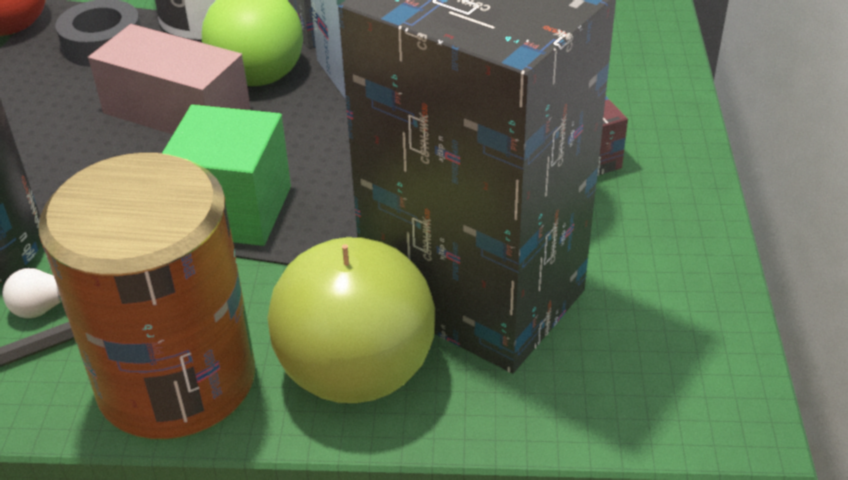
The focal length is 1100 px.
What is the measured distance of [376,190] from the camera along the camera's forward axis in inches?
19.58

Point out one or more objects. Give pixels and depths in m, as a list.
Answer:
- bulb (30,293): 0.534 m
- block (165,77): 0.631 m

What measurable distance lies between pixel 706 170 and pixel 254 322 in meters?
0.270

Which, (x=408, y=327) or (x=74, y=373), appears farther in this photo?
(x=74, y=373)

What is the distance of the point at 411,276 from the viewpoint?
481mm

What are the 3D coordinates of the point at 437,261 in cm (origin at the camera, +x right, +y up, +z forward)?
(0.6, -1.0, 50.0)

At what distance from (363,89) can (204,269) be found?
0.100m

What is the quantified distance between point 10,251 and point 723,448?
14.08 inches

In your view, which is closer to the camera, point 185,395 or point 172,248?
point 172,248

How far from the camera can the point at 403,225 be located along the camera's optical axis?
1.641 feet

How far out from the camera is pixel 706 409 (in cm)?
49.8

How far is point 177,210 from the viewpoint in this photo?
0.439 m

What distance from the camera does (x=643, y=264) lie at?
0.569 meters

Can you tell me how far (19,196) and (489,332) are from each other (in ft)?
0.805

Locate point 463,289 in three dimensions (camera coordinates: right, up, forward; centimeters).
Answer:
(1.8, -2.3, 50.1)

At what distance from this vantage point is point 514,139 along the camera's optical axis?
16.79 inches

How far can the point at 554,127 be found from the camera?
442 mm

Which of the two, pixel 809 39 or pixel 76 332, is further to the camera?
pixel 809 39
